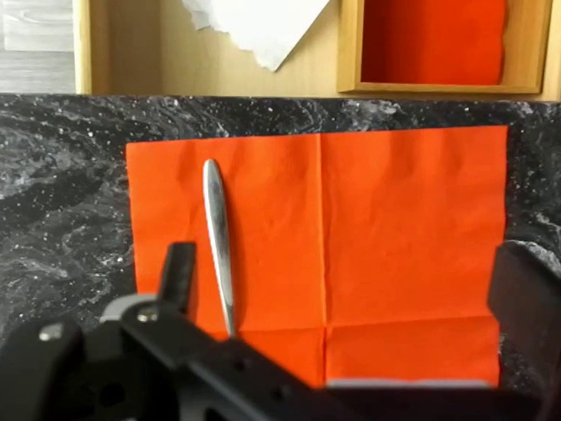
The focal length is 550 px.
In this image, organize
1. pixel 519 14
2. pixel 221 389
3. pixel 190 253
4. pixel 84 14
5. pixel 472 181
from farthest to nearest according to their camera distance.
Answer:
pixel 519 14 → pixel 84 14 → pixel 472 181 → pixel 190 253 → pixel 221 389

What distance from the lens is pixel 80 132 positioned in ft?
1.09

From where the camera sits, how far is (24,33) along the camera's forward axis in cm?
113.2

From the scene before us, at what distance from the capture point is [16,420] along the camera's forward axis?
0.270 feet

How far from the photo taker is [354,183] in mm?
353

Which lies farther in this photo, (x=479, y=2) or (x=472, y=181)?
(x=479, y=2)

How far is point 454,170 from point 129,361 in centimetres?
29.3

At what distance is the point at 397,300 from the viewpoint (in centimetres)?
36.9

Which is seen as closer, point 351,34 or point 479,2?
point 351,34

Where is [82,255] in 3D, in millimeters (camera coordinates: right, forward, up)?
(-128, 344, -29)

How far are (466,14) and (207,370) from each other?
475 mm

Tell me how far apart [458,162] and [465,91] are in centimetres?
11.5

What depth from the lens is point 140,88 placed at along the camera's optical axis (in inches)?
18.84

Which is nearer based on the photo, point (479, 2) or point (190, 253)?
point (190, 253)

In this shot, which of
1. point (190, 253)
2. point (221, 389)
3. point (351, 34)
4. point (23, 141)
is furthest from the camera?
point (351, 34)

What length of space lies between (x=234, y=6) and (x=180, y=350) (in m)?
0.42

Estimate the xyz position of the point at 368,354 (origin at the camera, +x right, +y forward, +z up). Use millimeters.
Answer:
(59, 373, -97)

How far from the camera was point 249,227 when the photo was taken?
1.146 ft

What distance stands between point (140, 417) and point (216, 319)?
0.24 metres

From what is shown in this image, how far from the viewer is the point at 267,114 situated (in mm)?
342

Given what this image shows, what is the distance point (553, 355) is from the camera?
13.5cm

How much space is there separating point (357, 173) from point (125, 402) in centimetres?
25.9

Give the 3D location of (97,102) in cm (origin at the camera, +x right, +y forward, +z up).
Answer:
(-11.3, 32.9, 6.7)
